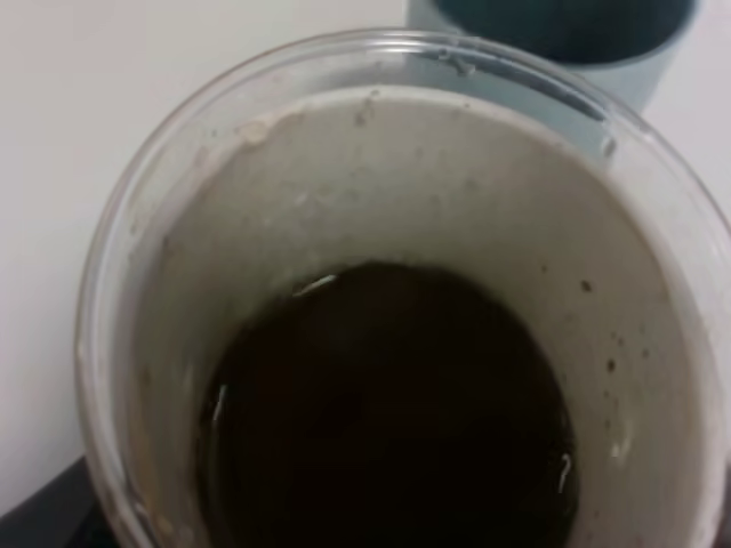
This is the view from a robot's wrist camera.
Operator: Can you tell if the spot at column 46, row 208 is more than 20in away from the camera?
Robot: no
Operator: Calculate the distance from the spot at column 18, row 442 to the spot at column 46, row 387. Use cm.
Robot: 1.6cm
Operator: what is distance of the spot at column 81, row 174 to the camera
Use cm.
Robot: 24.5cm
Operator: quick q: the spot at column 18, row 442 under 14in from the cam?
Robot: yes
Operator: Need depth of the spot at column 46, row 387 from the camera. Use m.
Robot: 0.200m
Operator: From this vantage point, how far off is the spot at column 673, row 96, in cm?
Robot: 27.6cm
